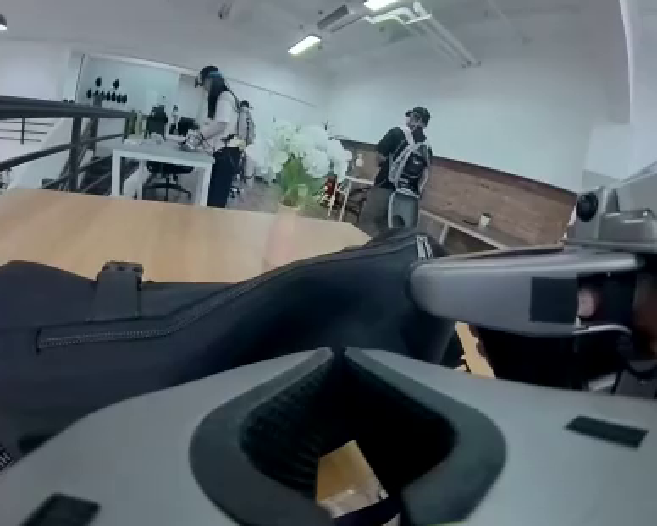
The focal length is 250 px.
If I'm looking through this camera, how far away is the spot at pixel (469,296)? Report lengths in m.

0.104

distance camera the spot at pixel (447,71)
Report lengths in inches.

107.0

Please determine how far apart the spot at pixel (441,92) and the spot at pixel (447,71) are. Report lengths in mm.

314

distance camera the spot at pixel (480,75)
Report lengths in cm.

237.9

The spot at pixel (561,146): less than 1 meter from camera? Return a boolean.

false

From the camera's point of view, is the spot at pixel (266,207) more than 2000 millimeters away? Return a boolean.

true

